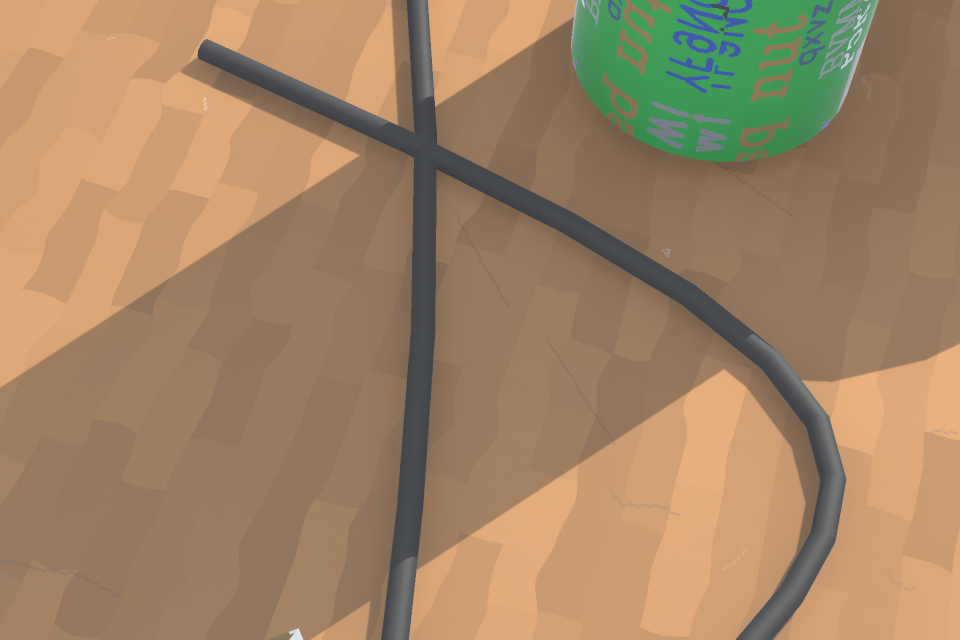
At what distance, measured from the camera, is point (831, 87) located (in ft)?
1.204

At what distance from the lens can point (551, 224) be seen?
0.366 meters

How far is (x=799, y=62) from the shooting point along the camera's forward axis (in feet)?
1.152

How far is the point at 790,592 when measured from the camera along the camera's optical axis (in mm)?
318

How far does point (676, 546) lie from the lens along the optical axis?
32.8cm

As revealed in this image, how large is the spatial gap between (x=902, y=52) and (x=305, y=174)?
5.68 inches

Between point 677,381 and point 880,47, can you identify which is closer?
point 677,381

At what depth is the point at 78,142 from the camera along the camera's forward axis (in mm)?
376

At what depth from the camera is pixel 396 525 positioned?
12.72 inches

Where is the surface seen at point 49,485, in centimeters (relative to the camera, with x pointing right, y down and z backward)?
(-8.3, 3.2, -32.9)

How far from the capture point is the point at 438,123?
0.384 meters

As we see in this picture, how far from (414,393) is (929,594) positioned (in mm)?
106

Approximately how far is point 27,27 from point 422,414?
0.458 ft

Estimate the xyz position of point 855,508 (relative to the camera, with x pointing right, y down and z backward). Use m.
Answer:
(0.073, 0.037, -0.334)

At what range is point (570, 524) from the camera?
32.9cm

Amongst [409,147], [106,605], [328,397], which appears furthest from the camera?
[409,147]

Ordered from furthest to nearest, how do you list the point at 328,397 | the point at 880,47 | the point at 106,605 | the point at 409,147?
1. the point at 880,47
2. the point at 409,147
3. the point at 328,397
4. the point at 106,605

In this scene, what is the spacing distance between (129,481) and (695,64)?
0.141 metres

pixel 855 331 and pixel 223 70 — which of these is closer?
pixel 855 331

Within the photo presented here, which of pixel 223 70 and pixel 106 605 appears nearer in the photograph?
pixel 106 605

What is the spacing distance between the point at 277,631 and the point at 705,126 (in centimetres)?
14.0

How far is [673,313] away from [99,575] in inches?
5.03

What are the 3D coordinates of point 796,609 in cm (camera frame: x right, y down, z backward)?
(5.9, 5.4, -31.9)
